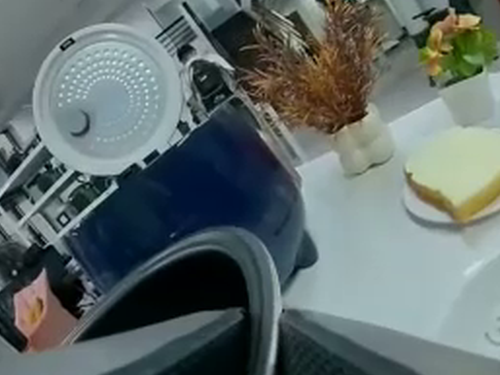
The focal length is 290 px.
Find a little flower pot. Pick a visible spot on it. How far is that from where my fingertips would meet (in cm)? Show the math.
Where the fingertips would meet: pixel (247, 305), depth ≈ 10.7 cm
Little flower pot: pixel (364, 144), depth ≈ 42.8 cm
Ahead = object depth − fingertip depth = 42.8 − 10.7 = 32.1 cm
Right of the fingertips ≈ 15.7 cm
Down from the fingertips ≈ -8.9 cm
Total distance = √(ahead² + right² + down²) = √(32.1² + 15.7² + (-8.9)²) = 36.8 cm
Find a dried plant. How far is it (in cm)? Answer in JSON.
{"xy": [320, 88], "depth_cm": 39.5}
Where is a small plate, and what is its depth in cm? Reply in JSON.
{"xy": [415, 206], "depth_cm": 29.2}
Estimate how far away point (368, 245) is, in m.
0.310
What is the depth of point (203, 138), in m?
0.276
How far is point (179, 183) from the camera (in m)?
0.258
